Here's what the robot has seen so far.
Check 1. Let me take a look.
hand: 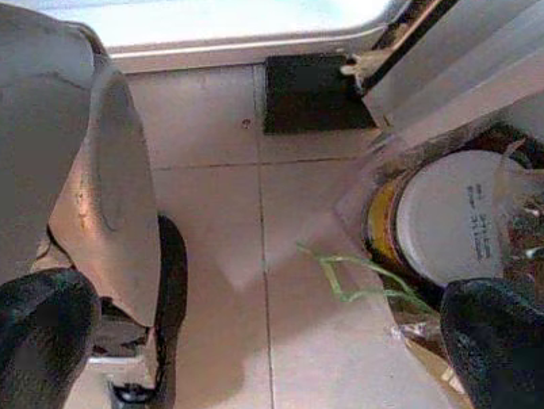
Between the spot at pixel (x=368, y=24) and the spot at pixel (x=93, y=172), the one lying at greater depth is the spot at pixel (x=368, y=24).
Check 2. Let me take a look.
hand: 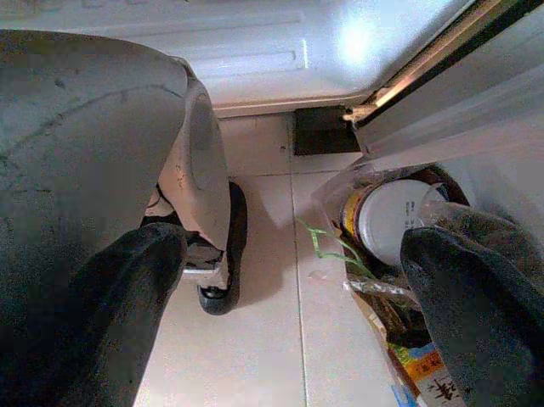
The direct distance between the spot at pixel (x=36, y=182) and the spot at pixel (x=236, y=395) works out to 58 centimetres.
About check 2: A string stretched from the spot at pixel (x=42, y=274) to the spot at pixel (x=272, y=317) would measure 52 centimetres.
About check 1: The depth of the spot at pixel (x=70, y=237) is 17 centimetres.
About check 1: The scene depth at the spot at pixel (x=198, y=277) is 55 centimetres.
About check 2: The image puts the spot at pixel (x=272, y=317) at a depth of 55 centimetres.
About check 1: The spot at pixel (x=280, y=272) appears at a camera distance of 55 centimetres.
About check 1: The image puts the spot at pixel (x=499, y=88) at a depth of 25 centimetres.
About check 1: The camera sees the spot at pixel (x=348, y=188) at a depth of 55 centimetres.
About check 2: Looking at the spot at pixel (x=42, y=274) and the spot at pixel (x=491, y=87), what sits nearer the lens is the spot at pixel (x=42, y=274).
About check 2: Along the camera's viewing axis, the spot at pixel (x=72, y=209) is 8 centimetres out.
